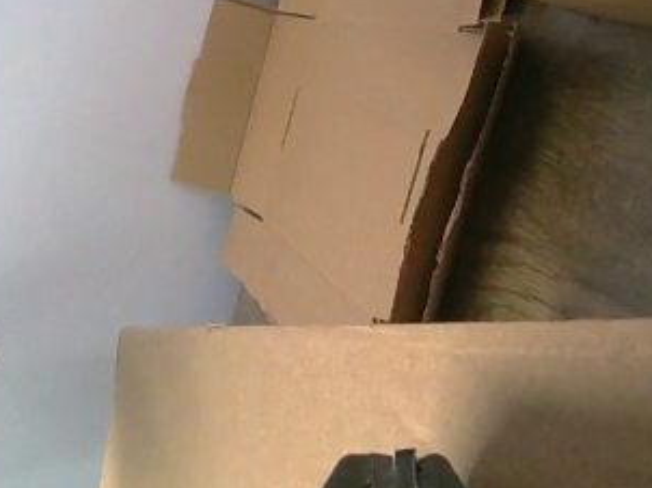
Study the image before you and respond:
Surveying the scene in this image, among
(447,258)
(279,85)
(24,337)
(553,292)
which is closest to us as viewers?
(553,292)

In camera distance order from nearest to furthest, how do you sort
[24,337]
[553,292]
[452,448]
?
[452,448], [553,292], [24,337]

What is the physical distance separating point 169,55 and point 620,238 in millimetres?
536

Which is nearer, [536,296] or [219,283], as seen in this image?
[536,296]

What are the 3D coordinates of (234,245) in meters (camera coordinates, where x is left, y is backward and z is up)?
(0.085, -0.802, 0.000)

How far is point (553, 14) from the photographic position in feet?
1.351

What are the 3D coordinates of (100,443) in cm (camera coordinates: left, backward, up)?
(22.7, -88.0, -20.2)

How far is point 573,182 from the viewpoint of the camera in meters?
0.378

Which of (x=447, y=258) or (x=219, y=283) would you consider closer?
(x=447, y=258)

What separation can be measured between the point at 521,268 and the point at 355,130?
0.232 m

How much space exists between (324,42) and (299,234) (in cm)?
16.0

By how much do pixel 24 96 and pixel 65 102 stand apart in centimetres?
3.4

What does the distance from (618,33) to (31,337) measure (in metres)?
0.641

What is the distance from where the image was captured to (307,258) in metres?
0.641

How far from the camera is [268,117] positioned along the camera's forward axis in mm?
766

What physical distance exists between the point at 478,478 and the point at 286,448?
0.190 ft

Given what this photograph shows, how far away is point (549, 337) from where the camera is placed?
88 millimetres

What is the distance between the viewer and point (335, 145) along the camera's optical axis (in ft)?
2.068

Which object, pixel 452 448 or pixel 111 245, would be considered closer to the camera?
pixel 452 448

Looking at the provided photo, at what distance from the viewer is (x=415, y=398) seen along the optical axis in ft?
0.367

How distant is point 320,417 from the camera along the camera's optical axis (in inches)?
5.41

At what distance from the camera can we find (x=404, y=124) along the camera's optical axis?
53.5cm

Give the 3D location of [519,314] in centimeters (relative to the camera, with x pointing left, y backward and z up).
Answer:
(-9.2, -39.8, -3.3)
